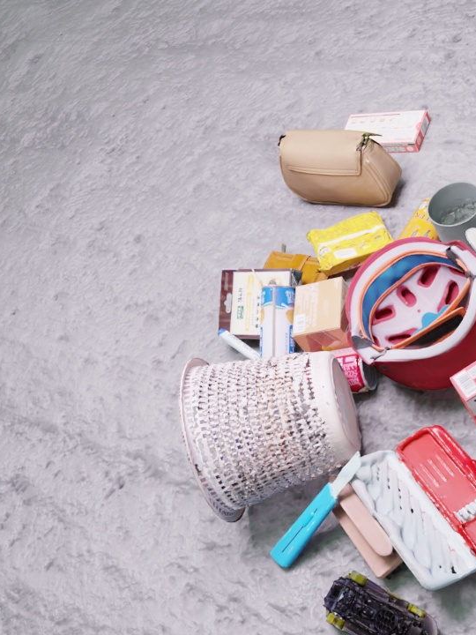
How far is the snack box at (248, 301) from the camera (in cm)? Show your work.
Edge pixels: (220, 284), (299, 284)
Physical size across the view ≈ 12.6 cm
Size in the image = 299 - 220 = 79 px
Focal length ≈ 810 px
Depth = focal length × physical size / size in the image = 810 × 12.6 / 79 = 129.2 cm
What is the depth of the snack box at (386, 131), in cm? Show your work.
Edge pixels: (344, 128), (430, 122)
Physical size across the view ≈ 15.3 cm
Size in the image = √((430 - 344)² + (128 - 122)²) = 86 px
Depth = focal length × physical size / size in the image = 810 × 15.3 / 86 = 144.1 cm
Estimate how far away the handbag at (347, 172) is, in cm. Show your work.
Edge pixels: (279, 163), (401, 171)
Physical size across the view ≈ 20.5 cm
Size in the image = √((401 - 279)² + (171 - 163)²) = 122 px
Depth = focal length × physical size / size in the image = 810 × 20.5 / 122 = 136.1 cm
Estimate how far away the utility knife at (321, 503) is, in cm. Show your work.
Edge pixels: (360, 454), (276, 563)
Physical size across the view ≈ 17.6 cm
Size in the image = √((360 - 276)² + (563 - 454)²) = 138 px
Depth = focal length × physical size / size in the image = 810 × 17.6 / 138 = 103.3 cm
